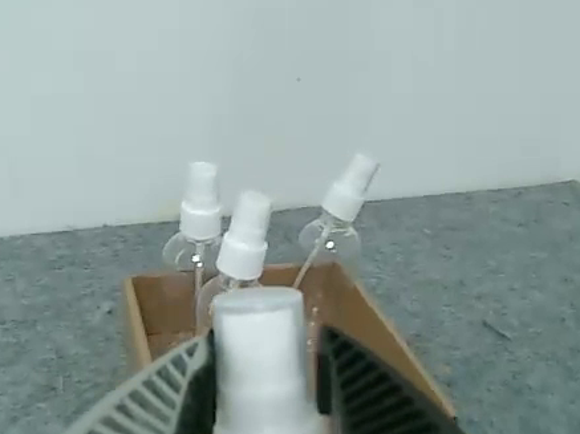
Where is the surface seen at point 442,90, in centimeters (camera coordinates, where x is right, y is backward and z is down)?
(18.4, -73.3, -15.1)

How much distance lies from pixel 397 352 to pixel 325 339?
31.9 centimetres

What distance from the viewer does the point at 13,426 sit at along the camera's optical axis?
40.2 centimetres

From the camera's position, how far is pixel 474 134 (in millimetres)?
789

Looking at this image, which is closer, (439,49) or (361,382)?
(361,382)

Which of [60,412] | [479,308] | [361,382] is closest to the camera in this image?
[361,382]

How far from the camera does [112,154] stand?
0.628 m

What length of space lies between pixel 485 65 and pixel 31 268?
0.556 meters

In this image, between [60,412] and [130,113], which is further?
[130,113]

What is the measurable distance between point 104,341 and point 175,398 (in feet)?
1.289

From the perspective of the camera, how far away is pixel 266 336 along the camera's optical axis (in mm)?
127

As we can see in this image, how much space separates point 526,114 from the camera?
31.53 inches

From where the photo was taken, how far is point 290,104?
0.672 m

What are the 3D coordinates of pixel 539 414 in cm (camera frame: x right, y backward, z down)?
(20.7, -49.5, 16.4)

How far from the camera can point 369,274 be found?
2.013ft

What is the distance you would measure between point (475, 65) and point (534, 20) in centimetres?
8.1

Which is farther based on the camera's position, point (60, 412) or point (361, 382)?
point (60, 412)

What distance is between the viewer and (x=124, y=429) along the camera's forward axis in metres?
0.094

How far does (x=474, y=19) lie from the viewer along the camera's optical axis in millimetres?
693

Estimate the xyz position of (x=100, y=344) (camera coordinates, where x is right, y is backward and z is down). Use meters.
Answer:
(-0.149, -0.466, 0.100)

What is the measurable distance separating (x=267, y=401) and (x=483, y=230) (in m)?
0.633

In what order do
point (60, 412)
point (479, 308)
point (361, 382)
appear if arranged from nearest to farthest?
point (361, 382), point (60, 412), point (479, 308)

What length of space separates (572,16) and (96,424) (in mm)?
790
